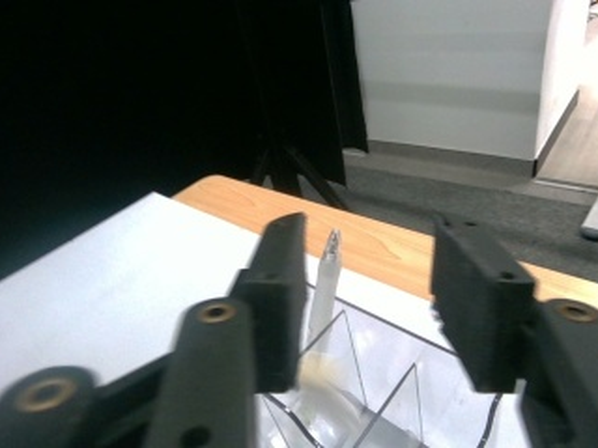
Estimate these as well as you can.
i need the depth for the spot at (443, 152)
Roughly is fine.
Answer:
1679 mm
Which one is closer to the lens, the pale pen at (327, 280) or the spot at (550, 62), in this image?
Answer:
The pale pen at (327, 280)
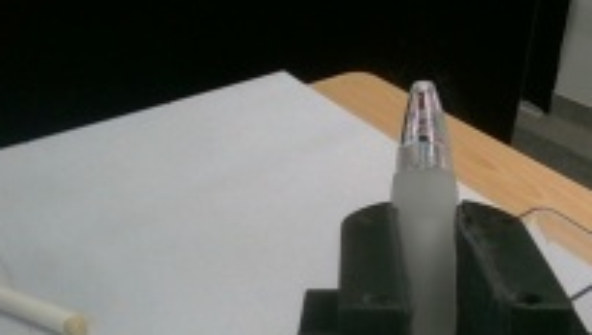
i need the depth for the spot at (420, 220)
Roughly is fine.
Answer:
93 mm
Which one is closer to the lens, the spot at (114, 226) or the spot at (449, 238), in this image?
Answer:
The spot at (449, 238)
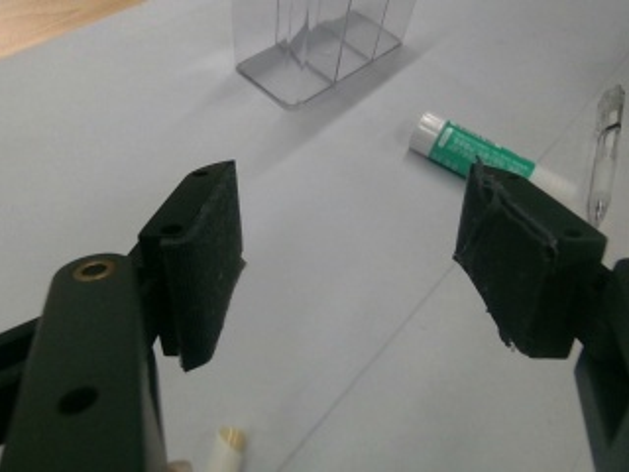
i need the depth for the spot at (455, 193)
Roughly is fine.
Answer:
255 mm
Which one is closer to the lens, the spot at (114, 329) or the spot at (504, 158), in this image?
Answer:
The spot at (114, 329)
